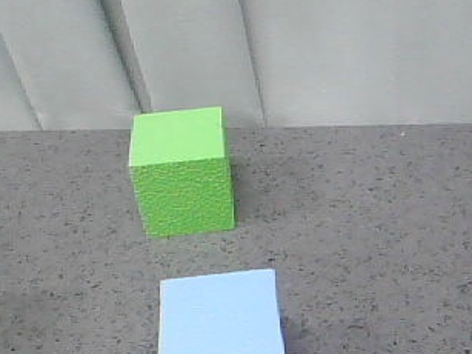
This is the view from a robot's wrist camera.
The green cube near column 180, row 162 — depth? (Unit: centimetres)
That's 47.2 centimetres.
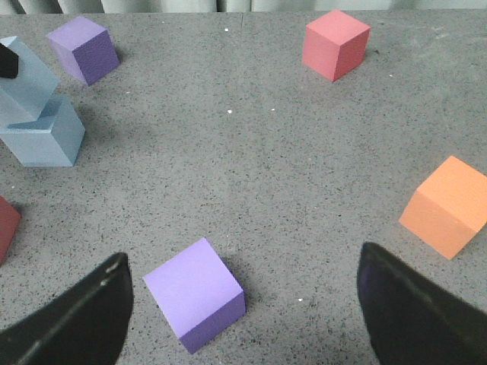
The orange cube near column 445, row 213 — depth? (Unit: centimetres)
That's 33.6 centimetres.
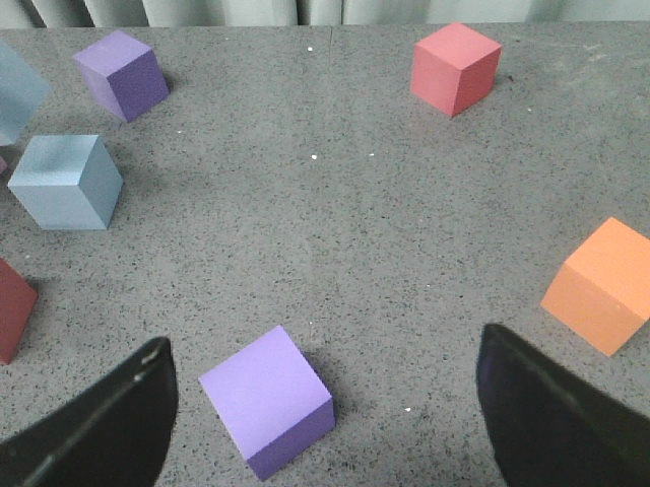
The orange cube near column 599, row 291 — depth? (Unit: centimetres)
That's 33.6 centimetres.
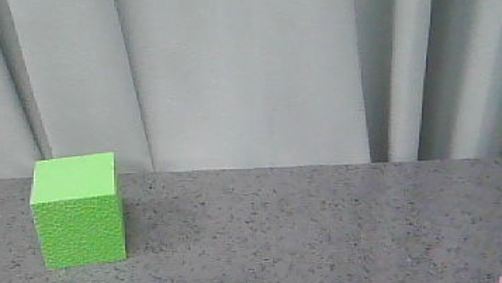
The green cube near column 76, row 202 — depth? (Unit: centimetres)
That's 48.8 centimetres.
